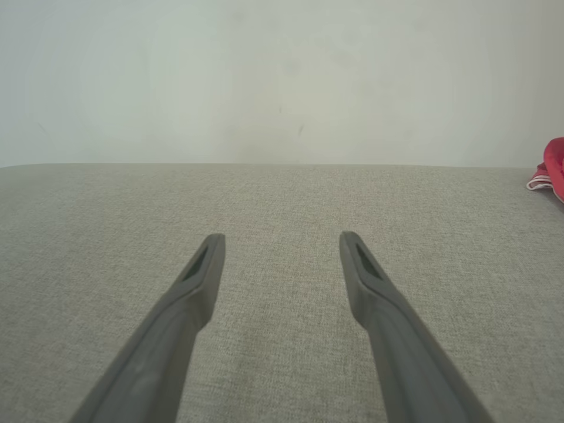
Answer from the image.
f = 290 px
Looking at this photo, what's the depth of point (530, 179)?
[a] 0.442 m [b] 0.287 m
[b]
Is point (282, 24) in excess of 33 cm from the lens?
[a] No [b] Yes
[b]
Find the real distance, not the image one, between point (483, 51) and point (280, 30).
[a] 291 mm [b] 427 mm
[a]
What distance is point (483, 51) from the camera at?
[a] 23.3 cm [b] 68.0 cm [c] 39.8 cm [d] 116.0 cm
[c]
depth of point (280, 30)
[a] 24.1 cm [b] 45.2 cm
[b]
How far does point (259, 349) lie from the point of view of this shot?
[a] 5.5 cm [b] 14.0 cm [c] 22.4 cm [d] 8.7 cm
[b]
